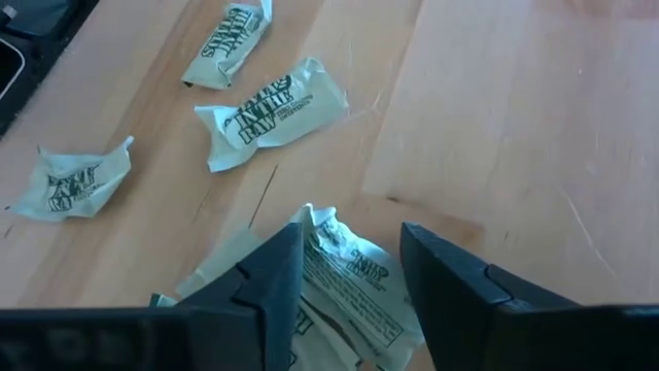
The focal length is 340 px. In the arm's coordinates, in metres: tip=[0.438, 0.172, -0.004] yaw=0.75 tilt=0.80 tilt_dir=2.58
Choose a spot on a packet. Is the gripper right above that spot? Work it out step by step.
Packet: pixel (345, 277)
Spot straight below the gripper: (359, 240)
Offset right in the image ≈ -0.004 m
Offset up in the image ≈ -0.013 m
Image right, in the arm's axes = (cos(yaw), sin(yaw)) = (cos(0.75), sin(0.75)) = (0.732, 0.682)
Image up, in the arm's axes = (-sin(yaw), cos(yaw)) = (-0.682, 0.732)
Move = offset right × image right + offset up × image up = -0.004 × (0.732, 0.682) + (-0.013) × (-0.682, 0.732) = (0.006, -0.012) m
New position = tip + move = (0.438, 0.172) + (0.006, -0.012) = (0.444, 0.160) m
Length of the move = √(0.006² + (-0.012)²) = 0.013 m
Lined up (within 0.02 m)? 0.013 < 0.02, so yes
